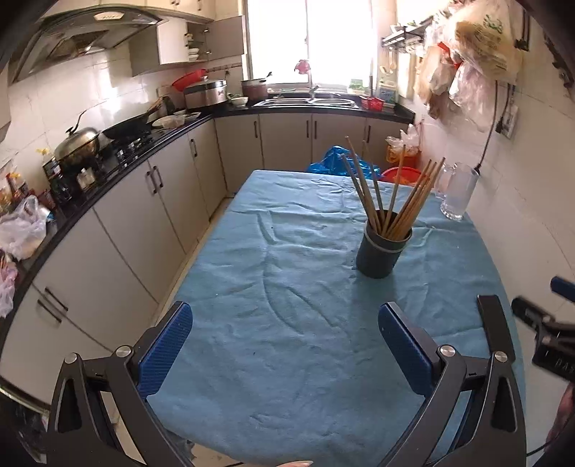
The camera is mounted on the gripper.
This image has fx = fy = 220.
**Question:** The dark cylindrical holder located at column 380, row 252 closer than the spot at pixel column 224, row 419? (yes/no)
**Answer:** no

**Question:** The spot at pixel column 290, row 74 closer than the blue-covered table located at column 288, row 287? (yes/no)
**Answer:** no

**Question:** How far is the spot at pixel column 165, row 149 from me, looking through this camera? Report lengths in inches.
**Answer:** 38.6 inches

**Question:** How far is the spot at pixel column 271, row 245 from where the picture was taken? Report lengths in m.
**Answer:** 0.442 metres

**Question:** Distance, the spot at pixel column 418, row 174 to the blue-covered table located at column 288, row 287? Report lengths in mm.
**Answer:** 919 millimetres

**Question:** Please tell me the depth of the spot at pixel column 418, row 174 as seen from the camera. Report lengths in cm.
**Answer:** 89.9 centimetres

